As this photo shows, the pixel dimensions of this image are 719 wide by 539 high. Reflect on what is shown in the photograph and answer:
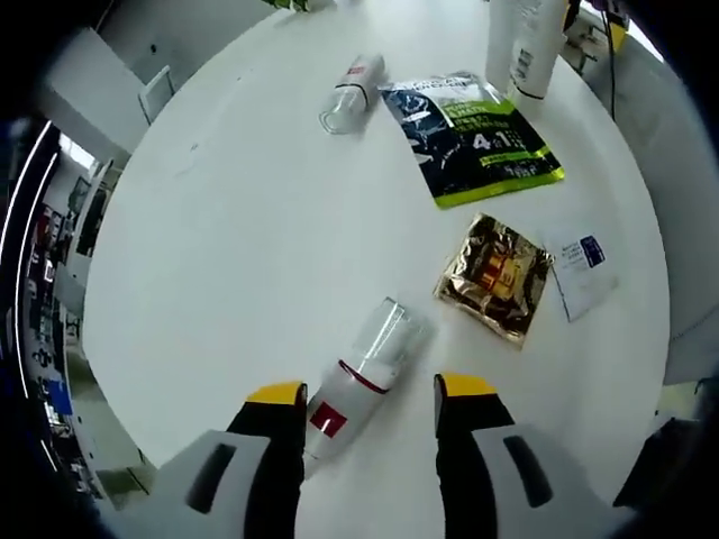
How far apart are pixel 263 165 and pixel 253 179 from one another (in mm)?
16

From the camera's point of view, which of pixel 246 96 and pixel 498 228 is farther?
pixel 246 96

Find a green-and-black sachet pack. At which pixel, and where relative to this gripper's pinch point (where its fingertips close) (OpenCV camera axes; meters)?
(471, 135), offset (0.087, -0.156, 0.028)

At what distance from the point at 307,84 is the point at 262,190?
16.9 centimetres

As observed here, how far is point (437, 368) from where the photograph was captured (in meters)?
0.122

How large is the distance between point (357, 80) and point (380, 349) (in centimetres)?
21.8

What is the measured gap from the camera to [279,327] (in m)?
0.149

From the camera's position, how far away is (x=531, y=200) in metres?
0.134

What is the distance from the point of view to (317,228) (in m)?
0.162

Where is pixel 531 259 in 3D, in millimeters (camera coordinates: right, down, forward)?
(106, -5, 124)

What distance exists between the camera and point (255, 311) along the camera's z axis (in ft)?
0.511

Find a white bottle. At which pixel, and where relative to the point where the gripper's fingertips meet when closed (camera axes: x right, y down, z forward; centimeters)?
[361,380], offset (0.1, 0.2, -2.0)

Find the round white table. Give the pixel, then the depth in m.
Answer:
(225, 246), 0.179 m

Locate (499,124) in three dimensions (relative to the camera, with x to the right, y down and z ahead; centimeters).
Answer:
(11.4, -12.3, 15.0)

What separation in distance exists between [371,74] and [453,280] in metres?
0.206

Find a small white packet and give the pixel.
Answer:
(583,270)

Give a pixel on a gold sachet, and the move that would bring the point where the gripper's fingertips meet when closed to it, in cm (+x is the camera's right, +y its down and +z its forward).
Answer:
[495,274], offset (8.1, -4.7, 0.3)

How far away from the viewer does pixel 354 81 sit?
16.5 centimetres

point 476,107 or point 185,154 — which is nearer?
point 476,107

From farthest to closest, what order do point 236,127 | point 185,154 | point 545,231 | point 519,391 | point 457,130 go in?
point 185,154 → point 236,127 → point 457,130 → point 545,231 → point 519,391

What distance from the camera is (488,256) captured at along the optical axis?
131 millimetres

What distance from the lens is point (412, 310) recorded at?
5.29 inches

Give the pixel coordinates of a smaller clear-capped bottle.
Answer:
(351, 93)
